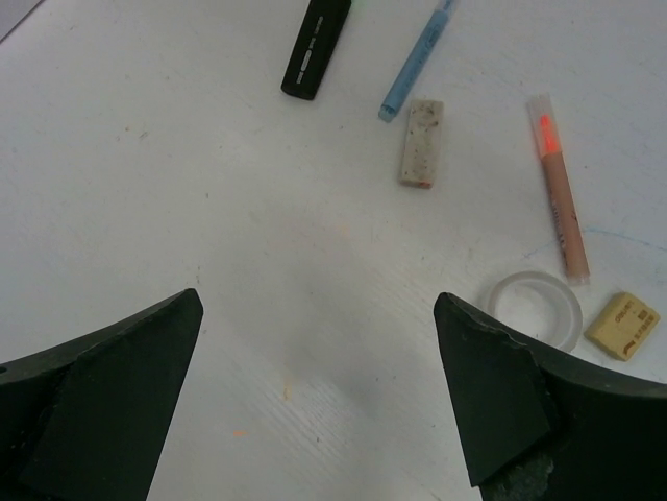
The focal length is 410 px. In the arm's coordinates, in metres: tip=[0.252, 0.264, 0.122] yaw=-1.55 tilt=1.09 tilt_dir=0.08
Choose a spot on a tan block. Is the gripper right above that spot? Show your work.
Tan block: at (626, 320)
Spot straight below the gripper: (341, 317)
Offset right in the picture ≈ 0.158 m
Offset up in the picture ≈ -0.002 m
Picture right, in the arm's axes = (cos(yaw), sin(yaw)) = (cos(-1.55), sin(-1.55)) = (0.021, -1.000)
Picture up, in the arm's axes = (-sin(yaw), cos(yaw)) = (1.000, 0.021)
Move = offset right * picture right + offset up * picture up = 0.158 * (0.021, -1.000) + (-0.002) * (1.000, 0.021) = (0.001, -0.158) m
Goal = tip + move = (0.252, 0.264) + (0.001, -0.158) = (0.253, 0.106) m
Distance to move = sqrt(0.001^2 + (-0.158)^2) = 0.158 m
Lined up (within 0.02 m)? 0.158 >= 0.02, so no
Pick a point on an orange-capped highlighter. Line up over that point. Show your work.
Orange-capped highlighter: at (545, 129)
Spot straight below the gripper: (341, 317)
Offset right in the picture ≈ 0.125 m
Offset up in the picture ≈ 0.113 m
Picture right, in the arm's axes = (cos(yaw), sin(yaw)) = (cos(-1.55), sin(-1.55)) = (0.021, -1.000)
Picture up, in the arm's axes = (-sin(yaw), cos(yaw)) = (1.000, 0.021)
Move = offset right * picture right + offset up * picture up = 0.125 * (0.021, -1.000) + 0.113 * (1.000, 0.021) = (0.116, -0.123) m
Goal = tip + move = (0.252, 0.264) + (0.116, -0.123) = (0.368, 0.141) m
Distance to move = sqrt(0.116^2 + (-0.123)^2) = 0.169 m
Lined up before moving (within 0.02 m)? 0.169 >= 0.02, so no
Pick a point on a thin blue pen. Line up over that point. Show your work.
Thin blue pen: at (418, 57)
Spot straight below the gripper: (341, 317)
Offset right in the picture ≈ 0.049 m
Offset up in the picture ≈ 0.165 m
Picture right, in the arm's axes = (cos(yaw), sin(yaw)) = (cos(-1.55), sin(-1.55)) = (0.021, -1.000)
Picture up, in the arm's axes = (-sin(yaw), cos(yaw)) = (1.000, 0.021)
Move = offset right * picture right + offset up * picture up = 0.049 * (0.021, -1.000) + 0.165 * (1.000, 0.021) = (0.166, -0.046) m
Goal = tip + move = (0.252, 0.264) + (0.166, -0.046) = (0.418, 0.218) m
Distance to move = sqrt(0.166^2 + (-0.046)^2) = 0.172 m
Lined up before moving (within 0.02 m)? 0.172 >= 0.02, so no
